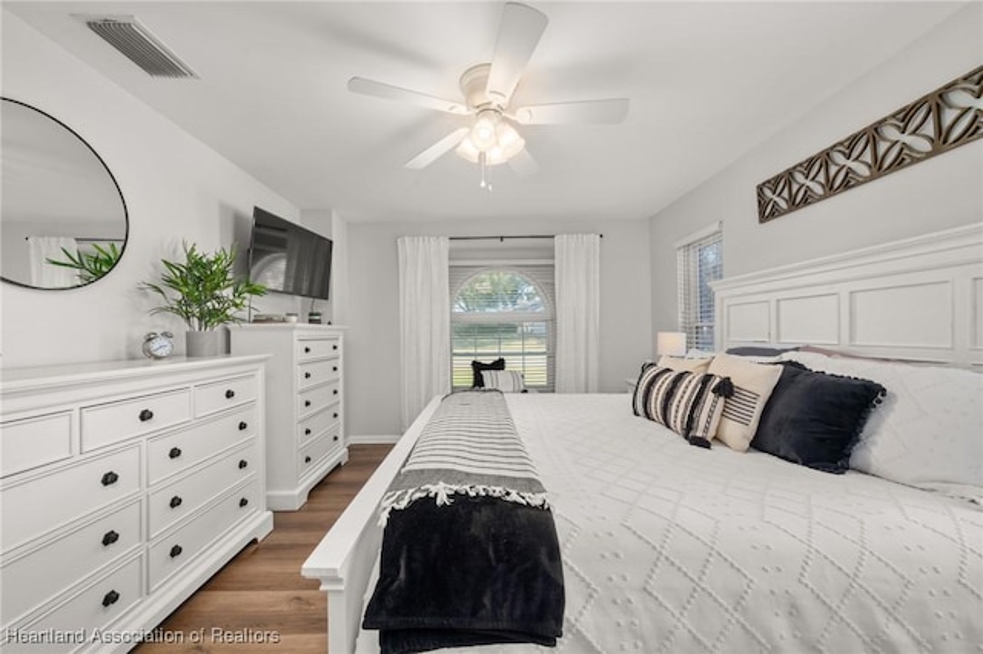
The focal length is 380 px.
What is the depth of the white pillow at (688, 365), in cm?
207.0
